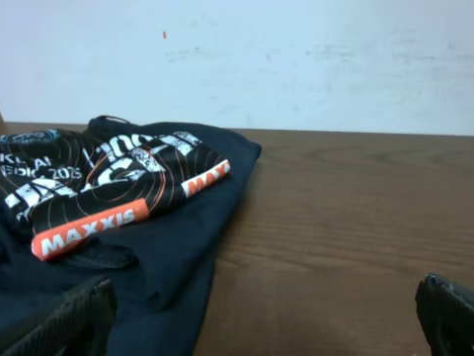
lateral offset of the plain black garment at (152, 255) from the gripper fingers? Roughly 8.4 cm to the left.
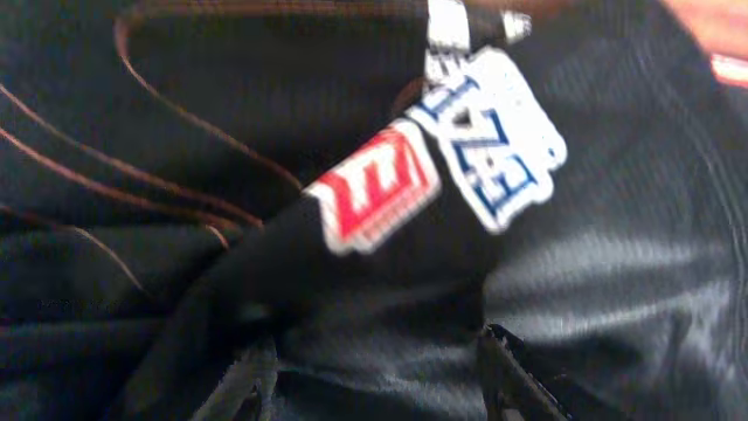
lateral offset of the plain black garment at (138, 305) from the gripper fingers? Roughly 5.4 cm to the left.
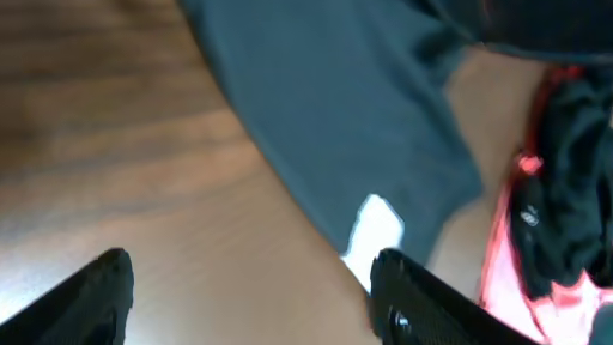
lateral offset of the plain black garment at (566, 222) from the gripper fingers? Roughly 31.1 cm to the right.
